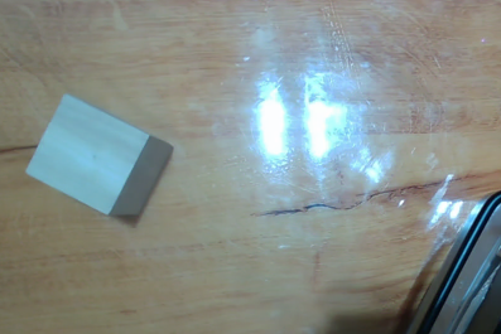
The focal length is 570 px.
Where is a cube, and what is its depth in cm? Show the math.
Location: (97, 159)
Edges: (44, 132), (153, 187)
Apparent size = √((153 − 44)² + (187 − 132)²) = 122 px
Actual size ≈ 7.9 cm
Depth = focal length × actual size / apparent size = 570 × 7.9 / 122 = 36.9 cm
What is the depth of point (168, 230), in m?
0.427
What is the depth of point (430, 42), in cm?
42.1
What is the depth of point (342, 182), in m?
0.425
